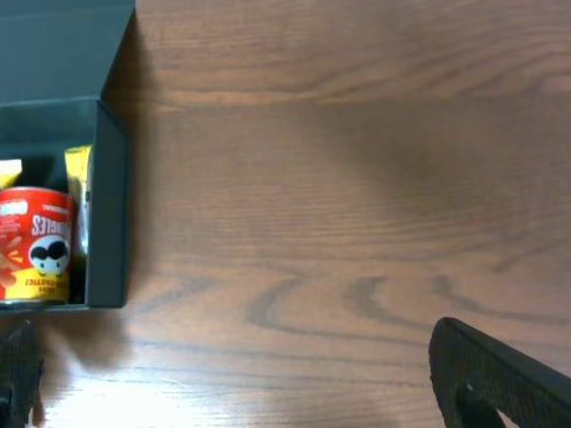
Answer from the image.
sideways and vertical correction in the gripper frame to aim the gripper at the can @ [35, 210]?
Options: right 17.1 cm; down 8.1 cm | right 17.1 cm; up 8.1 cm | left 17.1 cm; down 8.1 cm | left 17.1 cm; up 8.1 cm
left 17.1 cm; down 8.1 cm
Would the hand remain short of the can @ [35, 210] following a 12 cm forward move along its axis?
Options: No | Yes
Yes
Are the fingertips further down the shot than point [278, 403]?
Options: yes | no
no
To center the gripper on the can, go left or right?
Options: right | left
left
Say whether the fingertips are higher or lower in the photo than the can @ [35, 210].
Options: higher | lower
lower
